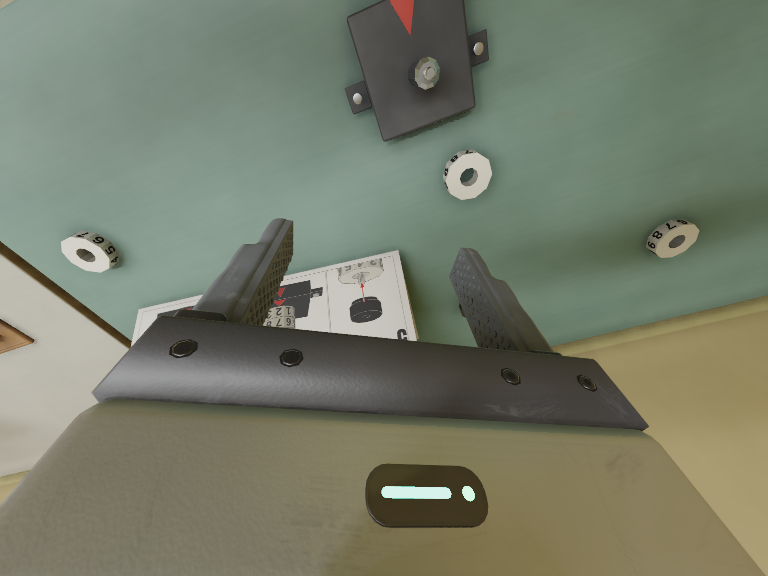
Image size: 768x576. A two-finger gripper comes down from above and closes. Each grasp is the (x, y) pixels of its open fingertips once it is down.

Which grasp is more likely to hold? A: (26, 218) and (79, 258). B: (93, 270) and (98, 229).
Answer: B

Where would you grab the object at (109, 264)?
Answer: [[65, 227], [121, 270]]

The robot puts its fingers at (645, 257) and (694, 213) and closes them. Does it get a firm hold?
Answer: Yes

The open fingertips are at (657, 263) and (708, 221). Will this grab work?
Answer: No

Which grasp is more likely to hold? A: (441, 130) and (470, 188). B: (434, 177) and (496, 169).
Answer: B

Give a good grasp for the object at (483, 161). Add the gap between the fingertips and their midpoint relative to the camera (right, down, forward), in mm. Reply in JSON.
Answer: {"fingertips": [[443, 198], [489, 147]], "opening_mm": 75, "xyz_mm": [99, -139, 340]}

